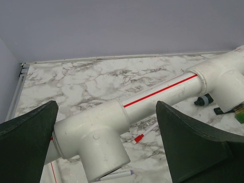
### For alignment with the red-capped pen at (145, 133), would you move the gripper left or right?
right

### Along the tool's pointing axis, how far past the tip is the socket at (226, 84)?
23 mm

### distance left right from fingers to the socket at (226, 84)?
right 119 mm

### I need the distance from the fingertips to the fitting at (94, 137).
31 mm

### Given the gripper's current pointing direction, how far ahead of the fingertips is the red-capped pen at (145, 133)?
134 mm

